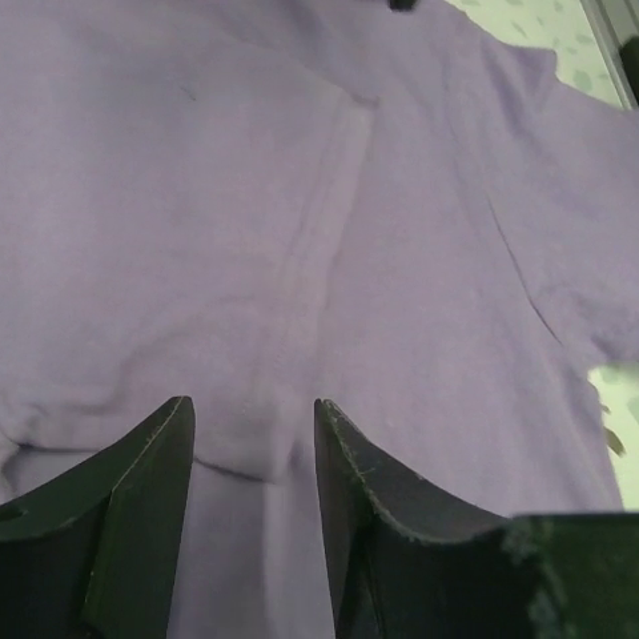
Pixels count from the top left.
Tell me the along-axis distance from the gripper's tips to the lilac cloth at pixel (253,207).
10.1 centimetres forward.
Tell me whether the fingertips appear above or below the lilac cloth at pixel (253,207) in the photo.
Below.
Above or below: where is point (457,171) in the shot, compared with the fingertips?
Above.
